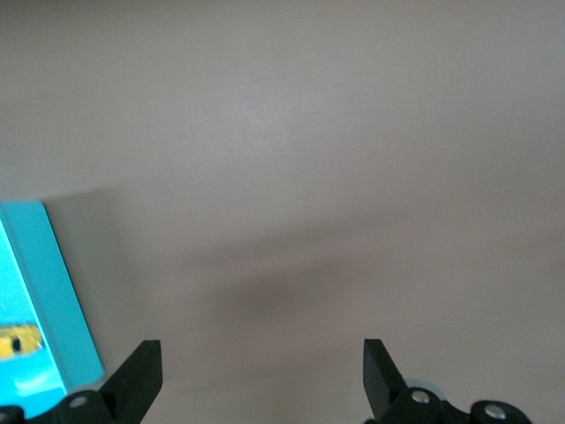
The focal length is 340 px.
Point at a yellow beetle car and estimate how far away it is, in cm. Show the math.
Position in the image: (18, 339)
Opposite edges: (19, 325), (21, 354)
Size in the image = √((21 − 19)² + (354 − 325)²) = 29 px
Physical size ≈ 4.4 cm
Depth = focal length × physical size / size in the image = 340 × 4.4 / 29 = 51.6 cm
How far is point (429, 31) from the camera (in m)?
0.507
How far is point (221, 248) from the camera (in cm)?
54.3
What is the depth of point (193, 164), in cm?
52.2
